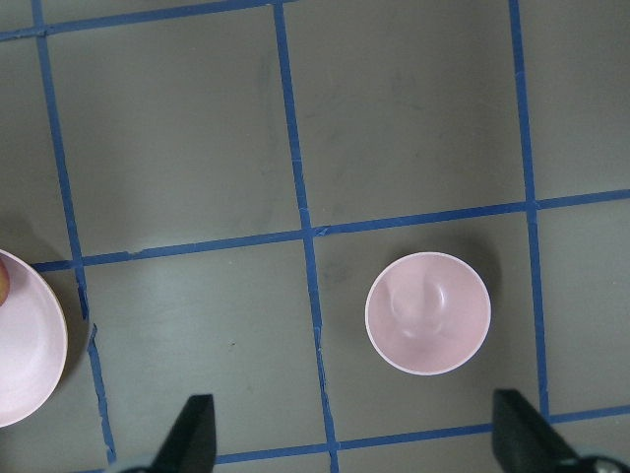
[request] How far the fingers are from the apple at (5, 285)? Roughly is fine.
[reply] approximately 17 inches
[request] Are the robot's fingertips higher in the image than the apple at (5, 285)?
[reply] no
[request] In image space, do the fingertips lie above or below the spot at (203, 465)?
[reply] above
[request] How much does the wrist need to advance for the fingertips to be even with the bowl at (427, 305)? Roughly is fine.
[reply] approximately 13 inches
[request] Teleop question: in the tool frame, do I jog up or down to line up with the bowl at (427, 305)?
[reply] down
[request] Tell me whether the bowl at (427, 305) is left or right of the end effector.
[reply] right
